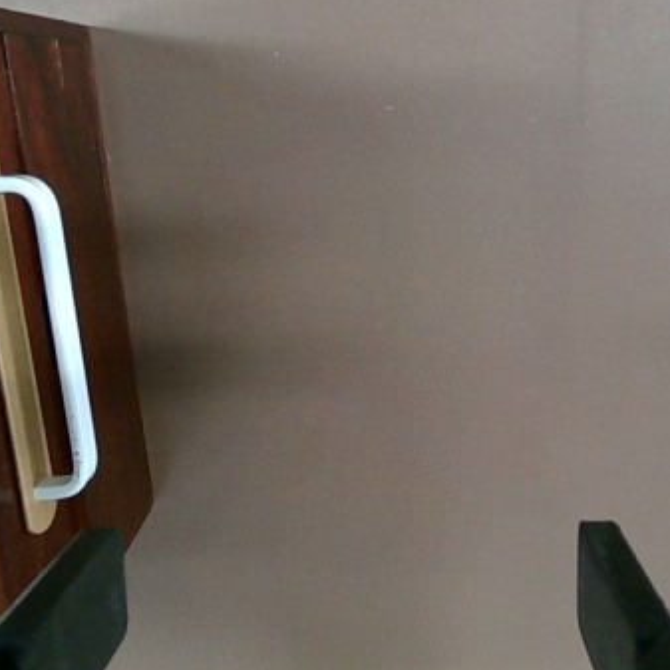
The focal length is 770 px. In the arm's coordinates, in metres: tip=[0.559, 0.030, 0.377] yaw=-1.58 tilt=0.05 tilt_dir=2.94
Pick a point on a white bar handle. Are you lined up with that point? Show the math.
White bar handle: pixel (64, 486)
Spot straight below the gripper: (387, 214)
Gap right in the image ≈ -0.168 m
Gap up in the image ≈ -0.117 m
Image right, in the arm's axes = (cos(yaw), sin(yaw)) = (cos(-1.58), sin(-1.58)) = (-0.009, -1.000)
Image up, in the arm's axes = (-sin(yaw), cos(yaw)) = (1.000, -0.009)
Move = gap right · image right + gap up · image up = -0.168 · (-0.009, -1.000) + (-0.117) · (1.000, -0.009) = (-0.115, 0.169) m
Target = tip + move = (0.559, 0.030) + (-0.115, 0.169) = (0.444, 0.199) m
Length of the move = √((-0.115)² + 0.169²) = 0.204 m
Lined up (within 0.02 m)? 0.204 ≥ 0.02, so no
